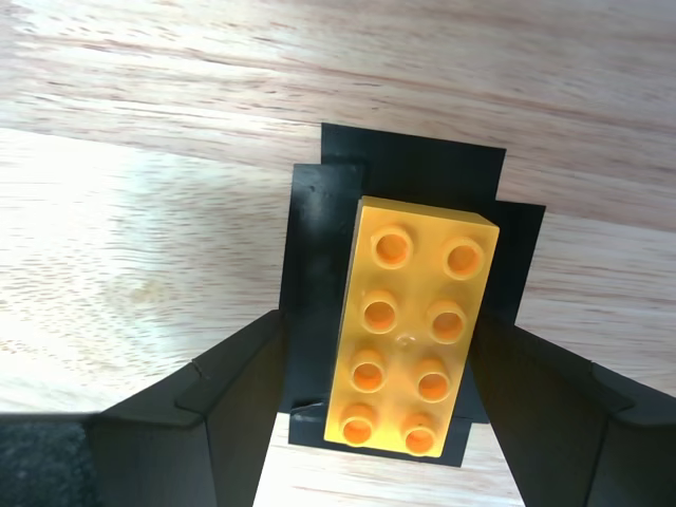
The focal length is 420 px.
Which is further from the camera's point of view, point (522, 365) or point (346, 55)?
point (346, 55)

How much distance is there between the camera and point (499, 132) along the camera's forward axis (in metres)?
0.115

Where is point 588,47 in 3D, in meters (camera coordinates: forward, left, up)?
(0.108, -0.064, 0.054)

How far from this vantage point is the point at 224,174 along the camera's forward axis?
0.392 feet

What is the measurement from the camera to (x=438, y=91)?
0.368 feet

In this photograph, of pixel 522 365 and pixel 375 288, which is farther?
pixel 375 288

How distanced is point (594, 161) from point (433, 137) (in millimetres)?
46

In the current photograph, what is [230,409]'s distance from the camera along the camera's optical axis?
0.065 m

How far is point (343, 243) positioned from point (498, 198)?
0.046m

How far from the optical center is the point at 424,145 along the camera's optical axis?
0.114 m

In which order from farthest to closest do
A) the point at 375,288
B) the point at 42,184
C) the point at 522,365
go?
the point at 42,184
the point at 375,288
the point at 522,365

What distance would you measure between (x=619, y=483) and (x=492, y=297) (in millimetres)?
69

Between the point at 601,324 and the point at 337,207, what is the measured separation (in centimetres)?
8.9

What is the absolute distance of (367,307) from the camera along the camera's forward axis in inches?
3.84

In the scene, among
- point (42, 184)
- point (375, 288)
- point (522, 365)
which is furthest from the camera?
point (42, 184)

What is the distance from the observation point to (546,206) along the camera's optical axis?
4.69 inches

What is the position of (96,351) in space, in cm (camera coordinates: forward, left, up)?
(13.5, 8.1, -3.2)

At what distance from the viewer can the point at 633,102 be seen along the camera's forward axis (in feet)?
0.366

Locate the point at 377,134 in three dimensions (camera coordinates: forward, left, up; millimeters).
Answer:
(114, -9, 33)

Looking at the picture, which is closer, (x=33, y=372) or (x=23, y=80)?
(x=23, y=80)

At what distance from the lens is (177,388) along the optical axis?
63 mm

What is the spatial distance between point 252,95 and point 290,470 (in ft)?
0.406

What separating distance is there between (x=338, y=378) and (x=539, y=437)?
4.9 centimetres
